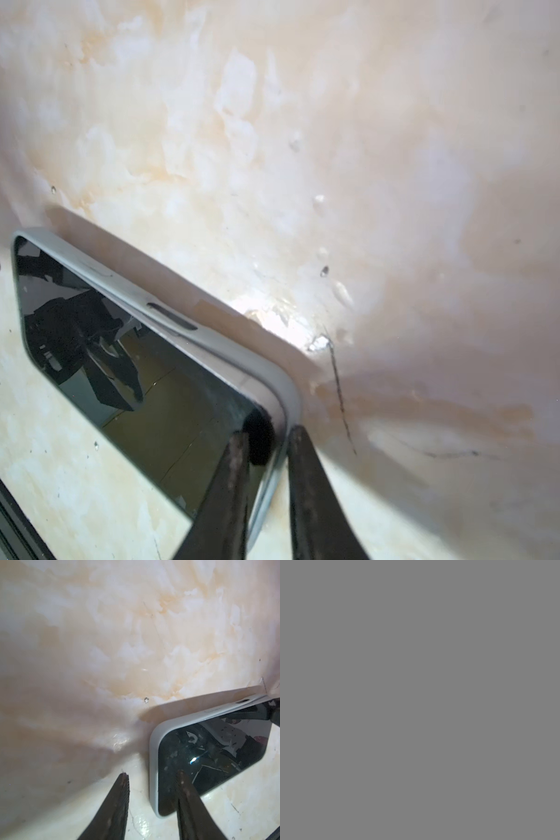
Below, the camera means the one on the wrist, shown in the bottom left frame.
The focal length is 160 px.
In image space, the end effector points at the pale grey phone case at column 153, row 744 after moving up.
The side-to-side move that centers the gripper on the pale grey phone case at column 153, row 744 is 0.1 inches right.
